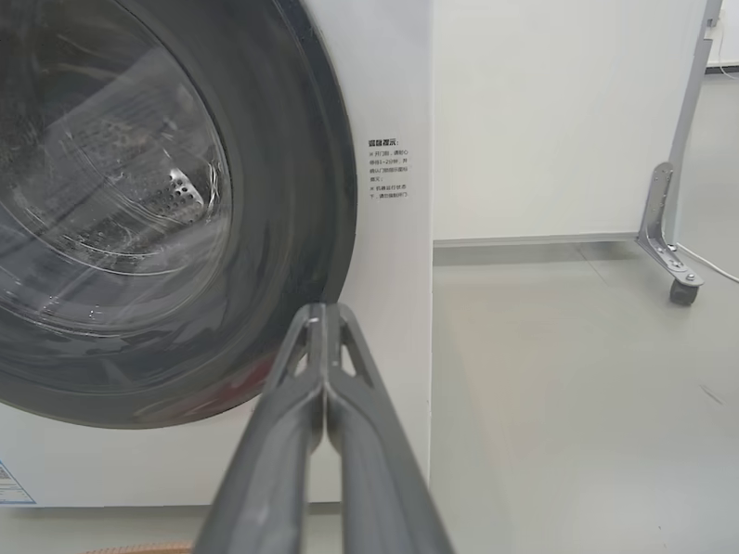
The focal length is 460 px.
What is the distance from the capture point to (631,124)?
902 mm

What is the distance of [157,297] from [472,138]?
0.700 m

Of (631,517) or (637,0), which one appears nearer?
(631,517)

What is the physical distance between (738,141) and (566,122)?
1.307m

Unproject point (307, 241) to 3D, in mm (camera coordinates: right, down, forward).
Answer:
(-47, -27, 345)

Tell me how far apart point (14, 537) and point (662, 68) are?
1.275 m

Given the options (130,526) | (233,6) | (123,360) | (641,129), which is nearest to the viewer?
(233,6)

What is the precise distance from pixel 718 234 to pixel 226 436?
124.6 centimetres

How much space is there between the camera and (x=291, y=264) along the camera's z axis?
35.7cm

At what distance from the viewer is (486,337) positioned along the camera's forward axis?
0.866 meters

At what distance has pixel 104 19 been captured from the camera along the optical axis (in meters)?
0.309

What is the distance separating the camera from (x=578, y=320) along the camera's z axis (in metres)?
0.900

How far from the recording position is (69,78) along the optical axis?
0.349m

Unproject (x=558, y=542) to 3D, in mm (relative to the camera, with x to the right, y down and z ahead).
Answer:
(219, 308, 543)

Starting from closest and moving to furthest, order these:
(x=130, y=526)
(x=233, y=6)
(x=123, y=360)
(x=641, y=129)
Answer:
(x=233, y=6), (x=123, y=360), (x=130, y=526), (x=641, y=129)

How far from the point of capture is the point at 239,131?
0.315 meters

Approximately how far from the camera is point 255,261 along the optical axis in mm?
367

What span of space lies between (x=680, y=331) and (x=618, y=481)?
15.14 inches

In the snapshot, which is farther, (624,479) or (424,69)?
(624,479)

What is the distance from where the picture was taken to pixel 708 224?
47.43 inches

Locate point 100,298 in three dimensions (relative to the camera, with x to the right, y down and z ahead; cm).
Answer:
(-26.0, 2.1, 42.6)

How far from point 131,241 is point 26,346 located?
0.141 meters

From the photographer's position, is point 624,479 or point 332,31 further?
point 624,479
